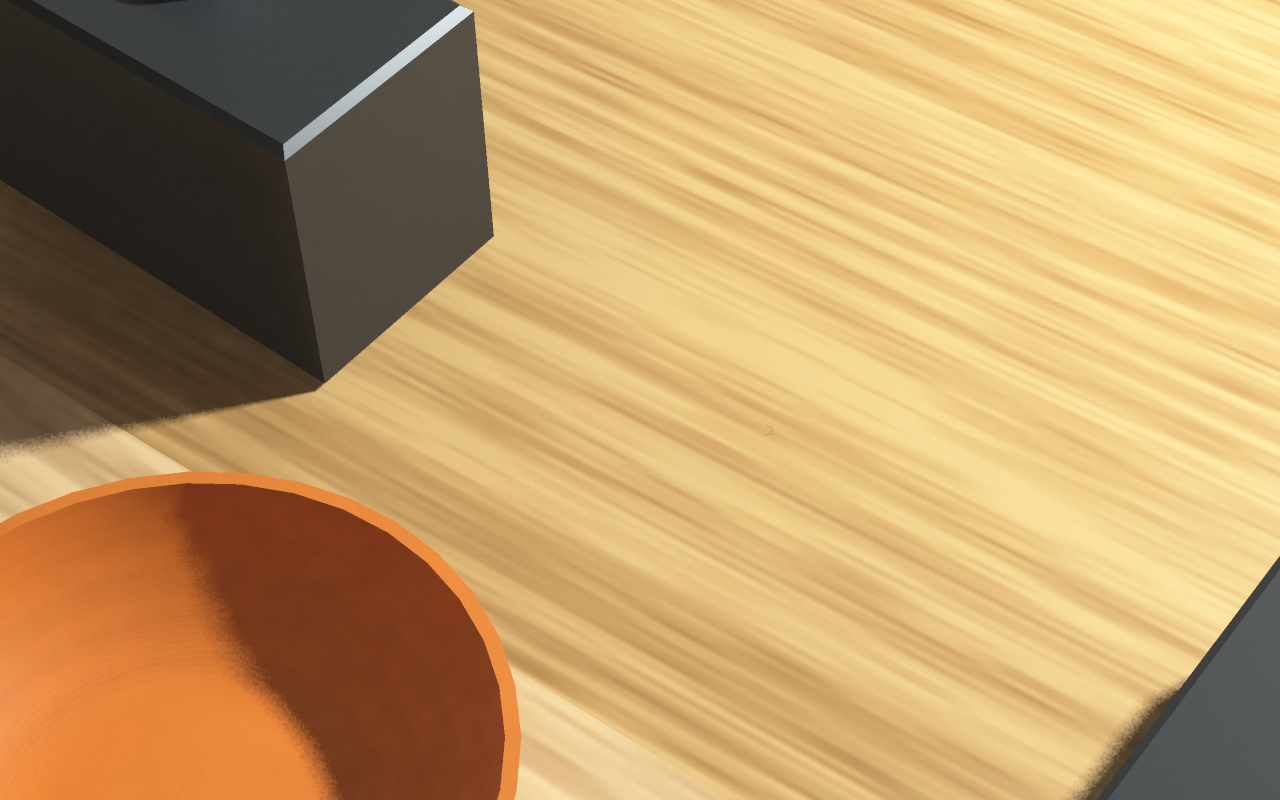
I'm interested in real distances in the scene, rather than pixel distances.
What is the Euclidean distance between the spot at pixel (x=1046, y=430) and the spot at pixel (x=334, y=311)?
about 16.0cm
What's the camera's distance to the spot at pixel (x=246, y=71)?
about 48.7cm
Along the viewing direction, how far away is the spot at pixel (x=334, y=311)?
about 51.4cm
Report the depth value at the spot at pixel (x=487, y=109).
about 58.7cm
